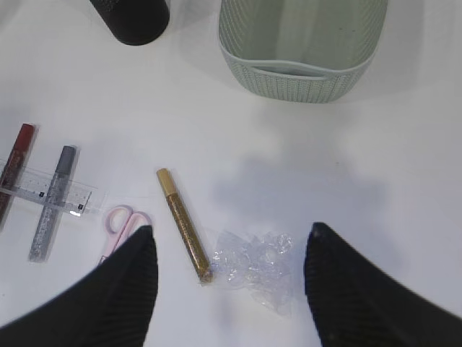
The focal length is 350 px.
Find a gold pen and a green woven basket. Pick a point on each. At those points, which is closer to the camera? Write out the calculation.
Gold pen: at (184, 226), depth: about 36.4 cm
Green woven basket: at (303, 40), depth: about 41.9 cm
Depths: 36.4 < 41.9
Answer: gold pen
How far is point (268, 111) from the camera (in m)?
0.40
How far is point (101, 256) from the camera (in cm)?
37.8
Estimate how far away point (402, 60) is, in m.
0.40
